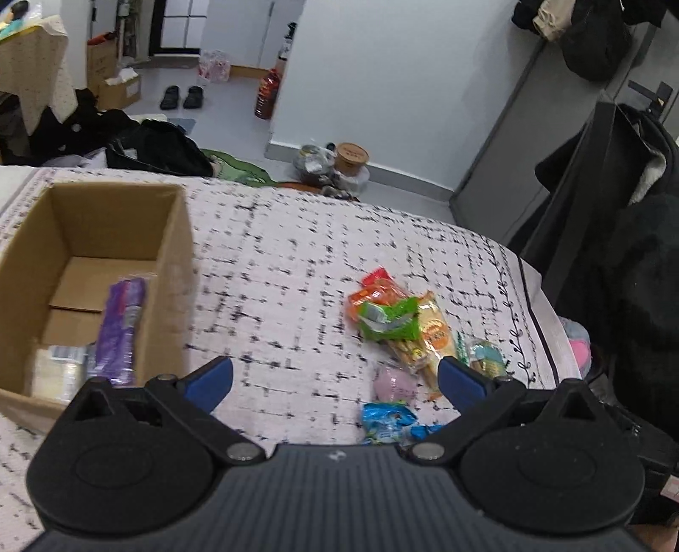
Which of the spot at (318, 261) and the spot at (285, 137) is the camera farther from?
The spot at (285, 137).
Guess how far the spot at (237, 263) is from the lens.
32.9cm.
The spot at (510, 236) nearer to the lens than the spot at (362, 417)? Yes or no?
No.
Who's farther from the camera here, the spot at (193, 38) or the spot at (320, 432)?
The spot at (193, 38).
